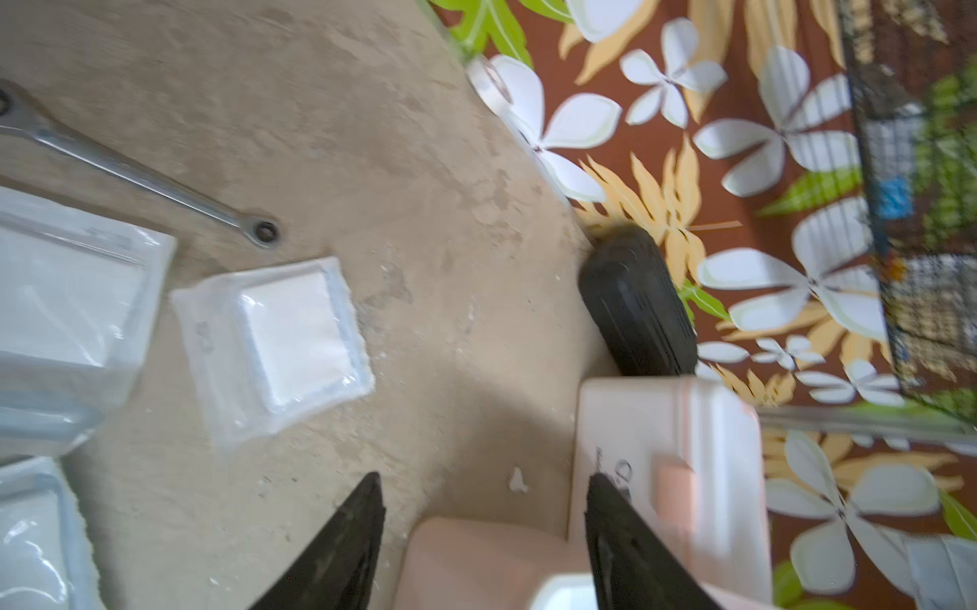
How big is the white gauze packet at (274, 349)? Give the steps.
True size ≈ 9.8 cm
Edge pixels: (252, 270), (295, 422)
Apparent size = sqrt((295 - 252)^2 + (422 - 270)^2) = 158 px
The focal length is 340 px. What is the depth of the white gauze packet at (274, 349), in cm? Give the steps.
Distance from the camera = focal length * true size / apparent size = 340 * 9.8 / 158 = 21.1 cm
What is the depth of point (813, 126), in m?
0.343
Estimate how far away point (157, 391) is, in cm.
18.8
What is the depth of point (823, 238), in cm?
42.3
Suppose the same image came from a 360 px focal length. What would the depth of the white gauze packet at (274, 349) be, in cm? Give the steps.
Distance from the camera = focal length * true size / apparent size = 360 * 9.8 / 158 = 22.3 cm
